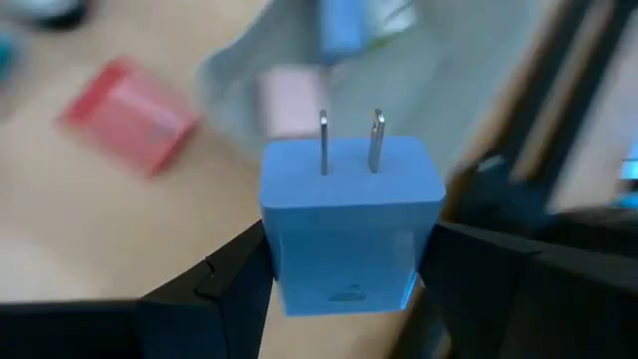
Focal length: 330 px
nearest to cam (the grey tray|the red block) - The red block
the blue plug adapter width, estimated - 1.7 in
Euclidean distance the blue plug adapter seen at (349, 224) to the grey tray seen at (240, 60) - 7.3 in
